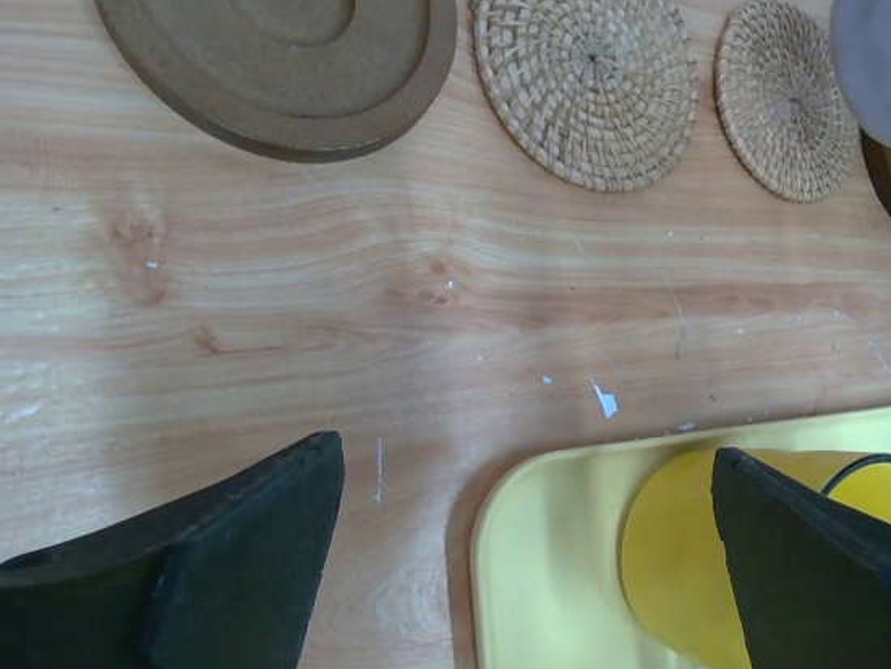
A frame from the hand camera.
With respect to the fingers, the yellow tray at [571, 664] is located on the right.
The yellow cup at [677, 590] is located ninety-nine millimetres from the end effector's fingertips.
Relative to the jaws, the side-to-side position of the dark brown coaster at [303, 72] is seventy-two millimetres left.
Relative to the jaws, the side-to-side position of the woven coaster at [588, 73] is twenty-one millimetres right.
